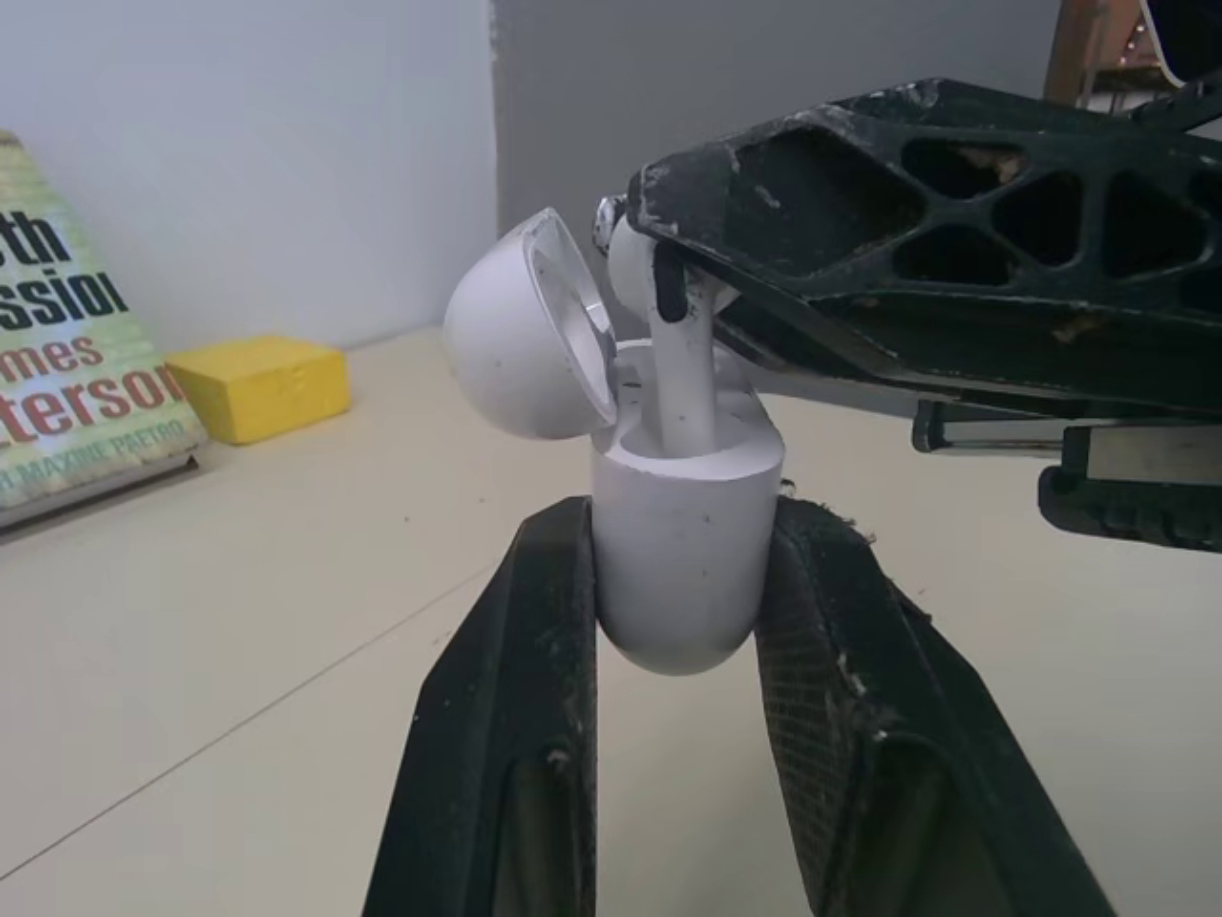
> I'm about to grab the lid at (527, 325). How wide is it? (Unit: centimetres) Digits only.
1.8
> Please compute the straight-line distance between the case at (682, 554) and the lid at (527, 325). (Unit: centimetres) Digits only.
2.8
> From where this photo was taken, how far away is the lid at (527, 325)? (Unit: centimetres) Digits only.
7.2
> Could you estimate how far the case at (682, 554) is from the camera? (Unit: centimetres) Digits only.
7.7
